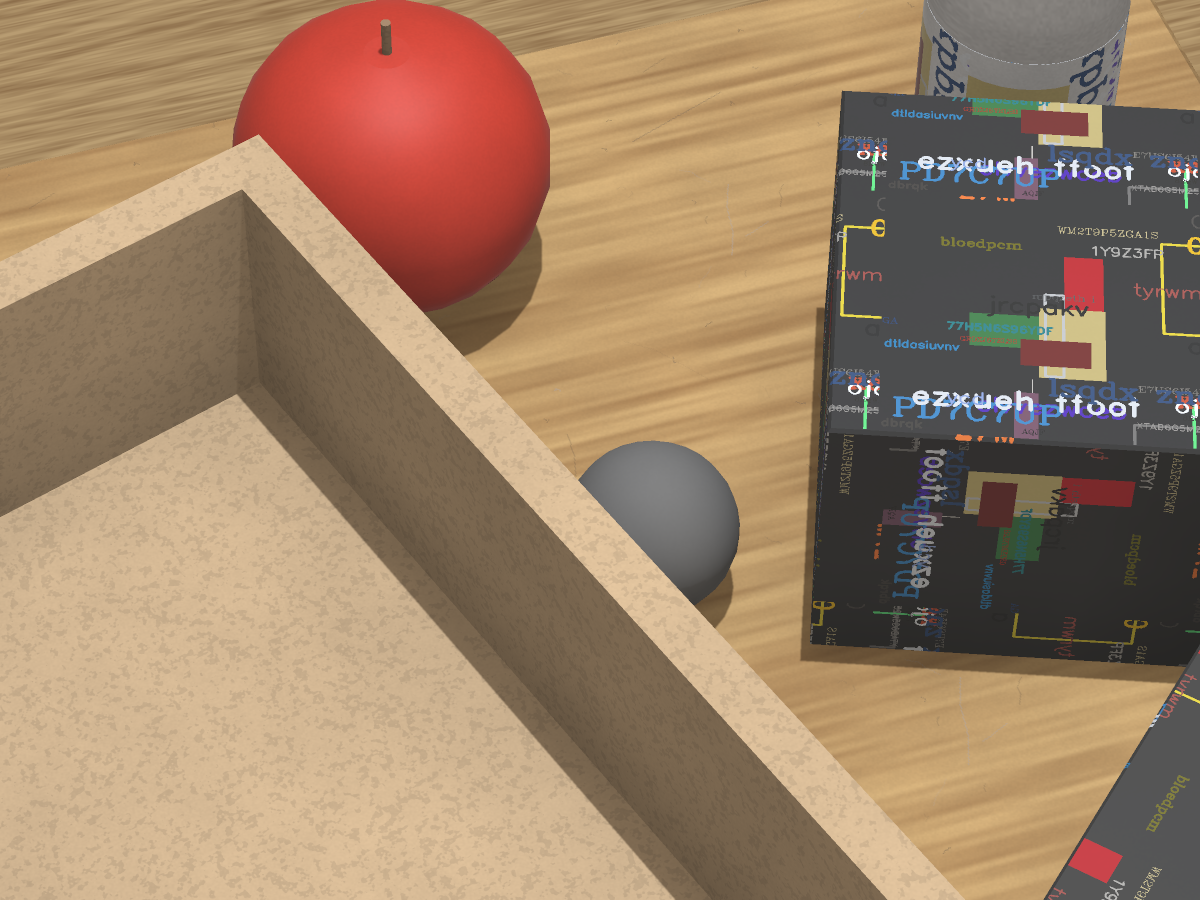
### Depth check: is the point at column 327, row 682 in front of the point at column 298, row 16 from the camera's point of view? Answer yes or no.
yes

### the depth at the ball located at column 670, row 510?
The camera is 93.3 centimetres from the ball located at column 670, row 510.

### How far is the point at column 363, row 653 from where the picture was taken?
Estimated at 95.2 centimetres.

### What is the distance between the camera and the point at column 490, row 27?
About 222.7 centimetres.

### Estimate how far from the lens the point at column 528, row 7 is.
It's about 223.8 centimetres away.

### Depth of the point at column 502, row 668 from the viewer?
Approximately 94.9 centimetres.

